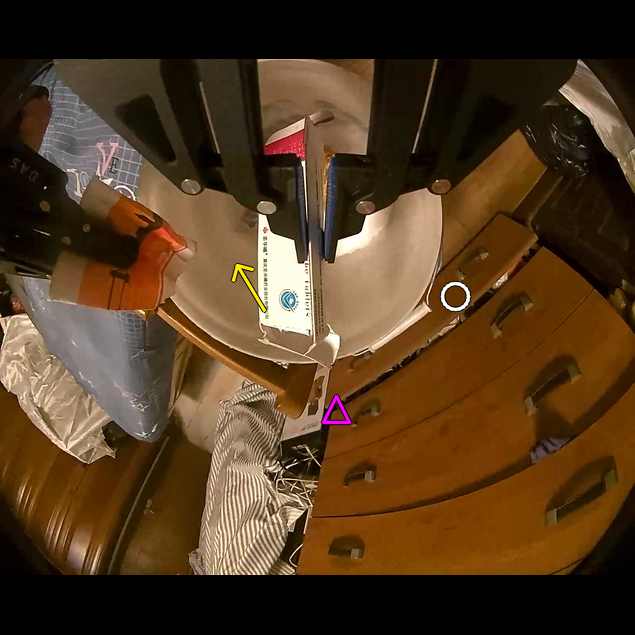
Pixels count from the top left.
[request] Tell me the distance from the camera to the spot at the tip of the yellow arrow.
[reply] 249 mm.
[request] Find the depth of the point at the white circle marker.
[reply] 484 mm.
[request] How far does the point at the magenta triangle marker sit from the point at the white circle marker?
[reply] 478 mm.
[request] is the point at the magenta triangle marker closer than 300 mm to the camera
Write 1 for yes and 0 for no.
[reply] 0
